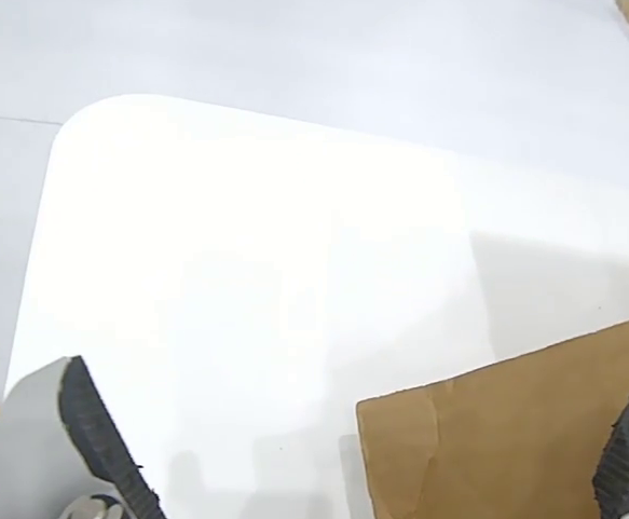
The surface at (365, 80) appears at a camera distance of 1.450 metres.
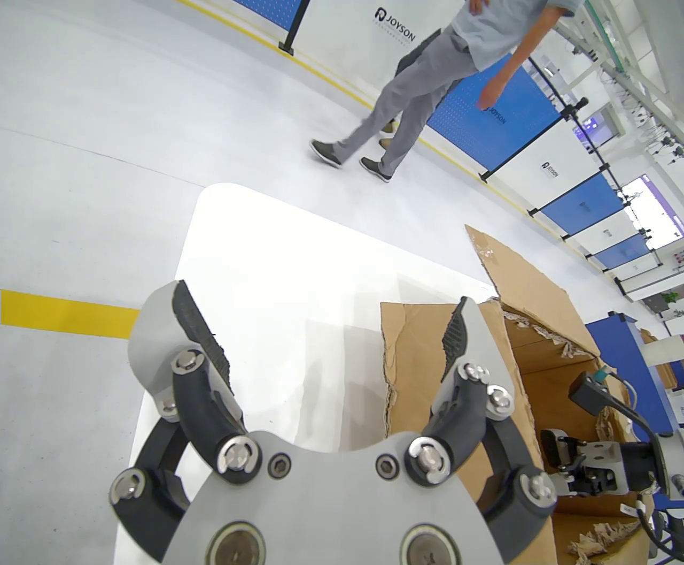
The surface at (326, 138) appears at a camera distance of 1.777 metres.
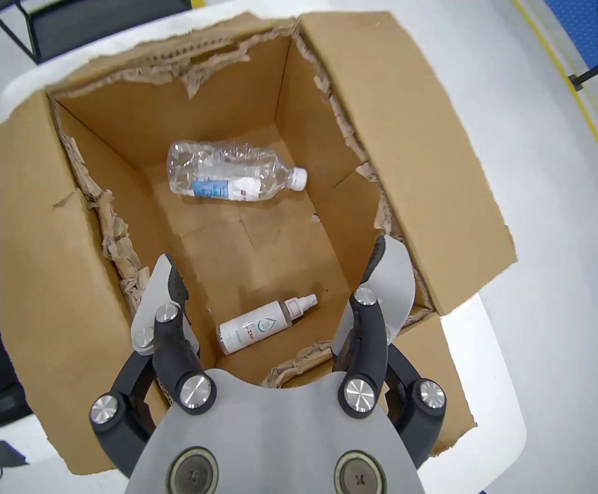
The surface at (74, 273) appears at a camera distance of 0.159 metres.
